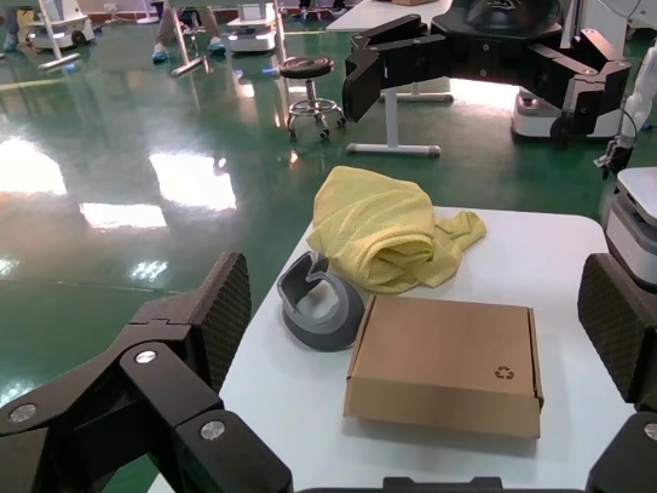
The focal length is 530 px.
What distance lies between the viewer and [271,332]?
0.748 meters

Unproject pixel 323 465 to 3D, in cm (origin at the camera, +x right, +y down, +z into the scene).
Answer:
(-0.4, 23.9, 57.8)

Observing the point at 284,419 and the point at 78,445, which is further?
the point at 284,419

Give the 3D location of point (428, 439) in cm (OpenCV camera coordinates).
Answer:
(11.6, 22.1, 59.5)

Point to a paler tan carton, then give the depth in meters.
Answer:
(444, 365), 0.582 meters

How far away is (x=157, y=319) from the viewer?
0.423ft

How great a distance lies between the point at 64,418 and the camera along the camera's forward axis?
0.100m

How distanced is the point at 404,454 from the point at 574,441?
0.199 meters

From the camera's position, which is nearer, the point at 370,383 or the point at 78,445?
the point at 78,445

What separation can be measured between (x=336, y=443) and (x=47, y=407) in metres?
0.536

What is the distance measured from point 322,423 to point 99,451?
542 mm

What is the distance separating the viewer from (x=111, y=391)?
111 millimetres

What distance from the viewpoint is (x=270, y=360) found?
703mm

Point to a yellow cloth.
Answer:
[391, 231]

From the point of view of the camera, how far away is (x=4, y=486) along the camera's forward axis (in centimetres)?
8.3

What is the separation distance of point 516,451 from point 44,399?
577 millimetres

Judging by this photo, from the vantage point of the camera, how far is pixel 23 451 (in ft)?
0.292

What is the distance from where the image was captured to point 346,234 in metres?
0.775
